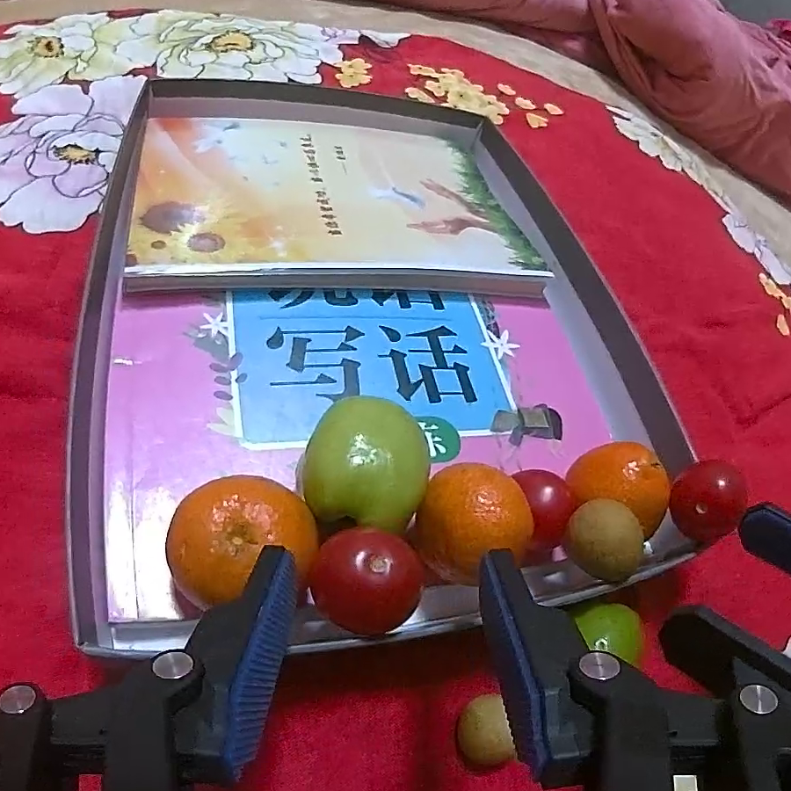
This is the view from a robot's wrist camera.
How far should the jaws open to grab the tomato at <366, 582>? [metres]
0.027m
